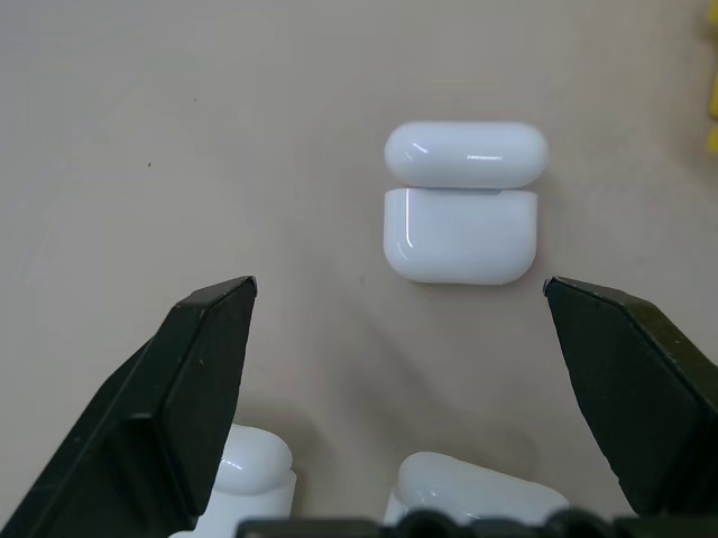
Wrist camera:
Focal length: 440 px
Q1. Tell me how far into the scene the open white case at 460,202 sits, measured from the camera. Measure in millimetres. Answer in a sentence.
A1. The depth of the open white case at 460,202 is 126mm.

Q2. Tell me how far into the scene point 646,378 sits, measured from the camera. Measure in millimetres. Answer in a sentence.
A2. The depth of point 646,378 is 69mm.

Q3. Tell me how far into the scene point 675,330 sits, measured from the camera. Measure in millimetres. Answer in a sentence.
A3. The depth of point 675,330 is 70mm.

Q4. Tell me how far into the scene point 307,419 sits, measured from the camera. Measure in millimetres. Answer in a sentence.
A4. The depth of point 307,419 is 137mm.

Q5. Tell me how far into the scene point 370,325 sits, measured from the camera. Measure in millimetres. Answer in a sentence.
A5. The depth of point 370,325 is 142mm.

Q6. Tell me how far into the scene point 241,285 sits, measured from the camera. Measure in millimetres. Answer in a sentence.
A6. The depth of point 241,285 is 92mm.

